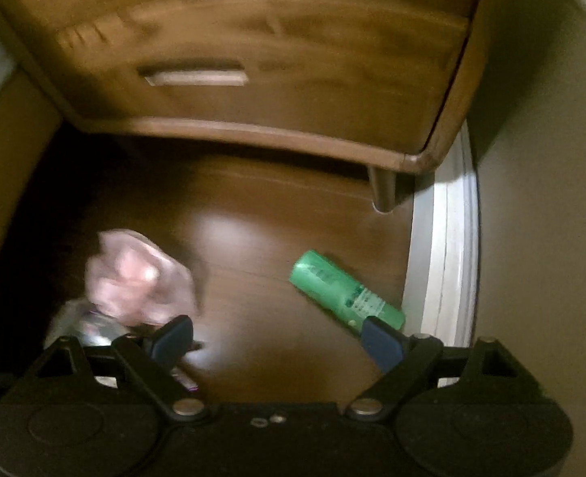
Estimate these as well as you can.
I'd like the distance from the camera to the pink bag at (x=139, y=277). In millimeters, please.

about 328 mm

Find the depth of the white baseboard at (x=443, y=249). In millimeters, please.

about 307 mm

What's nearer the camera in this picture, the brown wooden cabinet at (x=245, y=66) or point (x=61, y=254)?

the brown wooden cabinet at (x=245, y=66)

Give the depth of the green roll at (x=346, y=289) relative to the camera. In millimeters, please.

about 338 mm

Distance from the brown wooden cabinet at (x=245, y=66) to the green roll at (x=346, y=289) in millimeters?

about 257 mm

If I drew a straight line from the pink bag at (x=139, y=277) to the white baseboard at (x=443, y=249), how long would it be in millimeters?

about 357 mm

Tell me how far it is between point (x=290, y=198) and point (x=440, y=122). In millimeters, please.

about 245 mm

